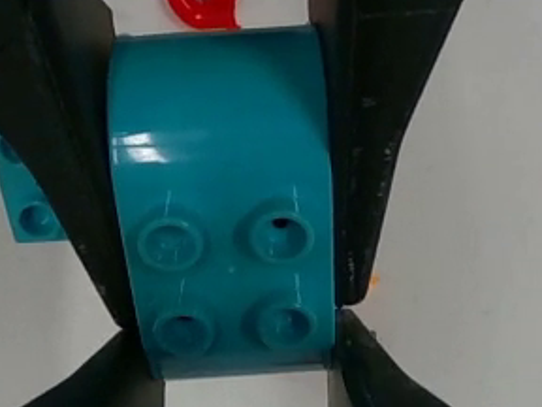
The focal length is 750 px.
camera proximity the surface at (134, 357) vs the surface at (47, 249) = The surface at (134, 357)
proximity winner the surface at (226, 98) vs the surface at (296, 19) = The surface at (226, 98)
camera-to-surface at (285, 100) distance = 109mm
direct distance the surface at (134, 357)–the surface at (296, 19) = 353mm
